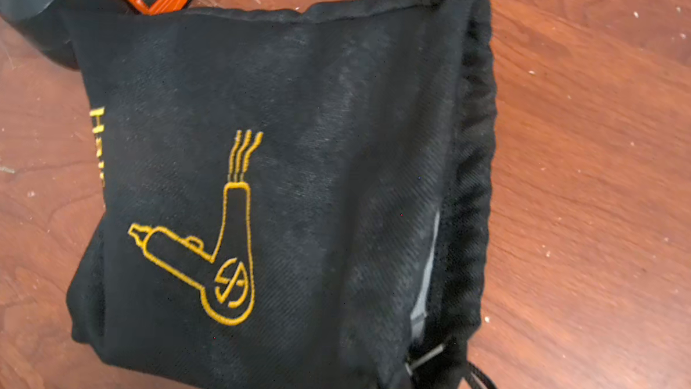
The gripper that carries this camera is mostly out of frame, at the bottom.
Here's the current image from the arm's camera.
> Sideways, where's the bulging black drawstring bag at (212, 279) compared to the fingertips, in metres?
Left by 0.076 m
> How far is it, along the gripper's heading, from the fingertips to the bulging black drawstring bag at (212, 279), in metres?
Around 0.068 m
